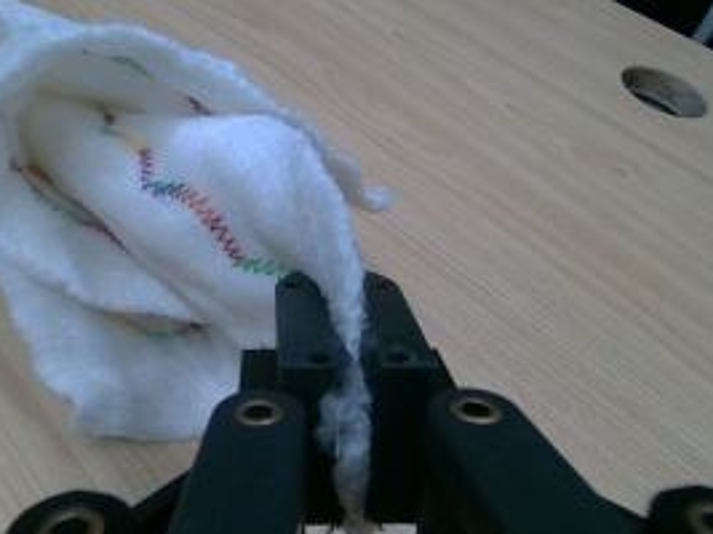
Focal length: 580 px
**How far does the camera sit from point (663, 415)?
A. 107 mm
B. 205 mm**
B

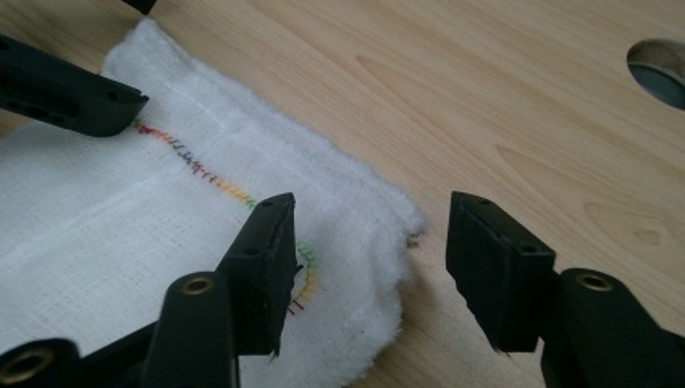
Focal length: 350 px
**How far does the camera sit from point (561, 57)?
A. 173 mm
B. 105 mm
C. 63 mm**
A

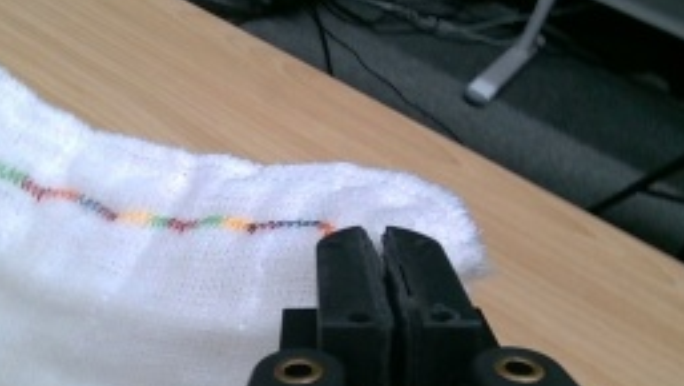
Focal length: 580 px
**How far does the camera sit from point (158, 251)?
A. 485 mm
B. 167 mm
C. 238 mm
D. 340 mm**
B

